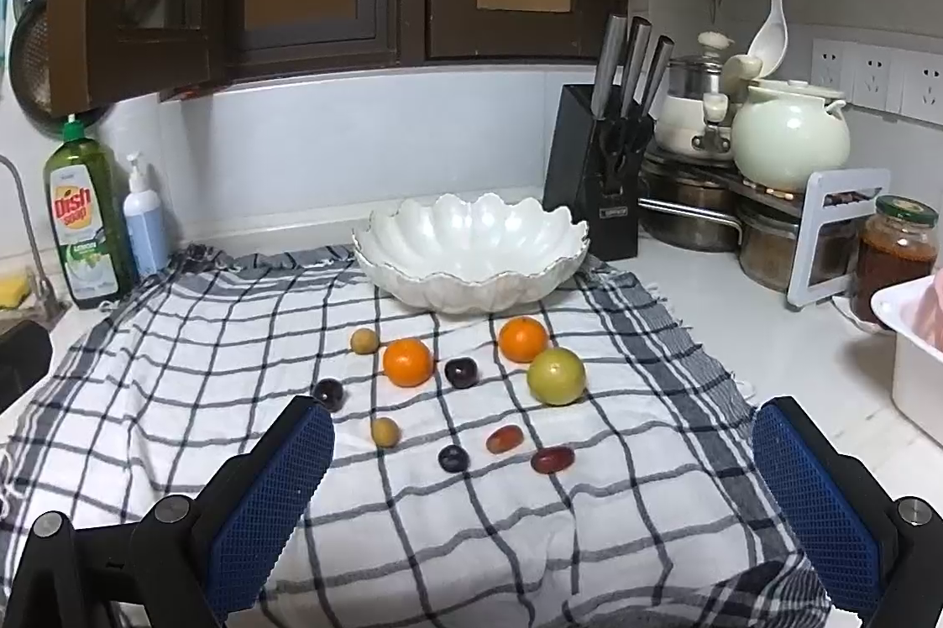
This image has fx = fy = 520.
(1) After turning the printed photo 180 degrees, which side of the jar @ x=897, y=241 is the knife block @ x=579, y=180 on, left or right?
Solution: right
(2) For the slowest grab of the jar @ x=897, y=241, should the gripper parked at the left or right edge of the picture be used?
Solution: left
